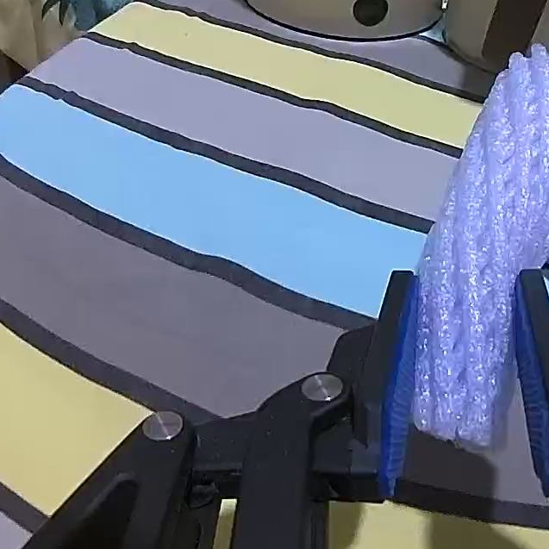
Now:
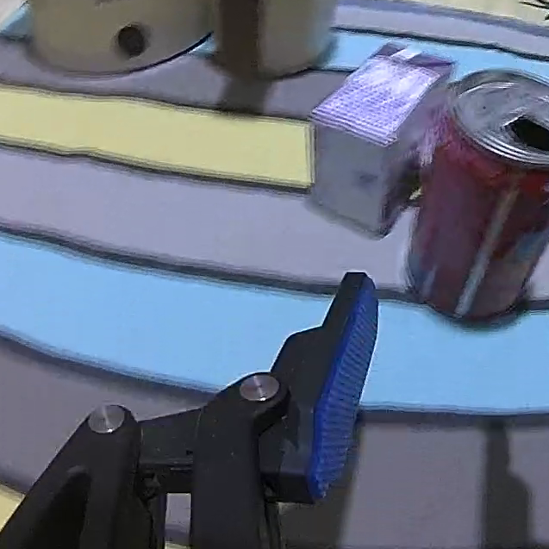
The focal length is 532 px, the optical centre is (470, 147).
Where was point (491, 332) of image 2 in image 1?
out of view
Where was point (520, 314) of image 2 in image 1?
out of view
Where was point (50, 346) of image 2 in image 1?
[297, 288]
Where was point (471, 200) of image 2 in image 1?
out of view
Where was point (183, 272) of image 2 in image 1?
hidden
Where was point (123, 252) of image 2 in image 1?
[382, 207]
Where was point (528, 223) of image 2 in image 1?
out of view
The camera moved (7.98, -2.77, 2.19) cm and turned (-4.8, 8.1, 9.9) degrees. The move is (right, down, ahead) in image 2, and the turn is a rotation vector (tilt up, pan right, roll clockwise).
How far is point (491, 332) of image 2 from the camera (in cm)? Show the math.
In image 1: out of view, so can't triangulate
Estimated depth ~ 19.6 cm
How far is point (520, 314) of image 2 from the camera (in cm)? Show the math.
In image 1: out of view, so can't triangulate
Estimated depth ~ 20.6 cm
